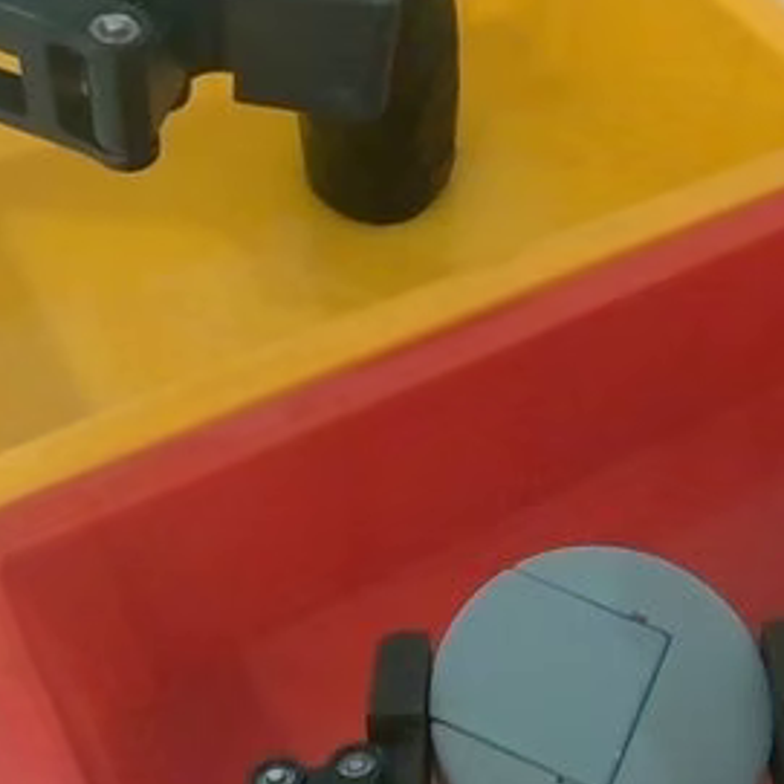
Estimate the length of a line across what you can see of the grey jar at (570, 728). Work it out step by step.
True span: about 4.8 cm
Endpoints: (435, 741), (766, 710)
Span in pixels = sqrt((766 - 435)^2 + (741 - 710)^2) = 332 px
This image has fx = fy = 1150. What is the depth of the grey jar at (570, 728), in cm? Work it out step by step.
Depth = focal length * true span / span in pixels = 1150 * 4.8 / 332 = 16.6 cm
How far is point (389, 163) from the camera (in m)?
0.32
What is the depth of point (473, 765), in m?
0.16
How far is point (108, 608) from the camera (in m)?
0.21
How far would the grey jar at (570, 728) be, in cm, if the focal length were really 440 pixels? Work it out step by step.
Depth = focal length * true span / span in pixels = 440 * 4.8 / 332 = 6.4 cm
